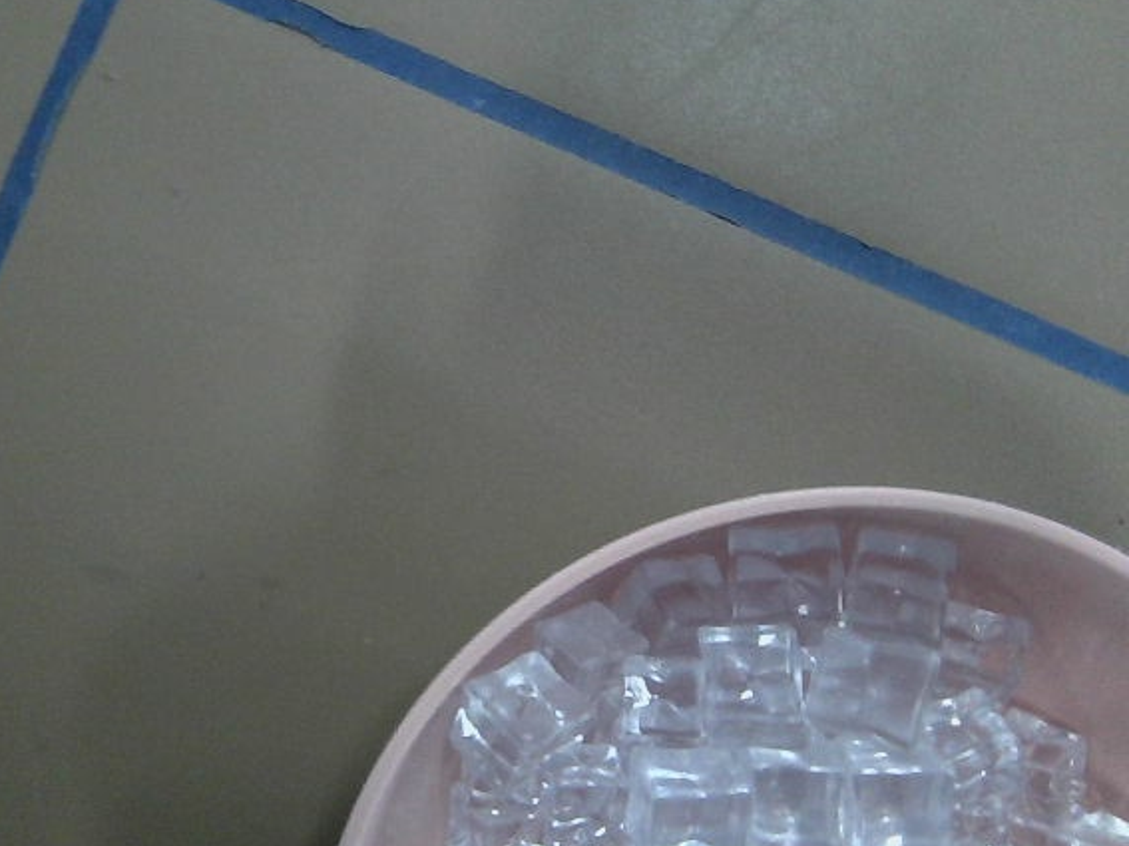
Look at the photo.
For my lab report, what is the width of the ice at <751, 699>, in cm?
~2.1cm.
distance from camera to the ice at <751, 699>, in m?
~0.208m.
